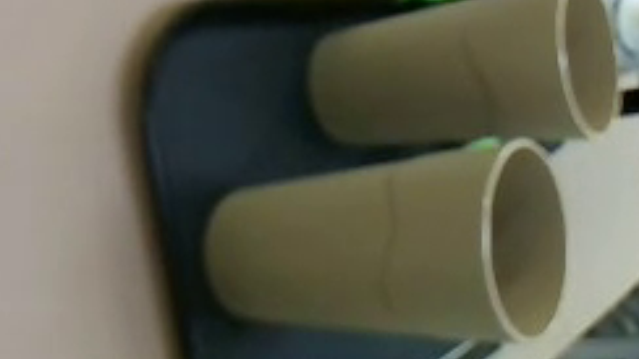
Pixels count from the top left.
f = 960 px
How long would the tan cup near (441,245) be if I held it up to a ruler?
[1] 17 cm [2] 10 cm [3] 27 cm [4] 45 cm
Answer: 1
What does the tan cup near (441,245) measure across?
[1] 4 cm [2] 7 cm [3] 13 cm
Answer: 2
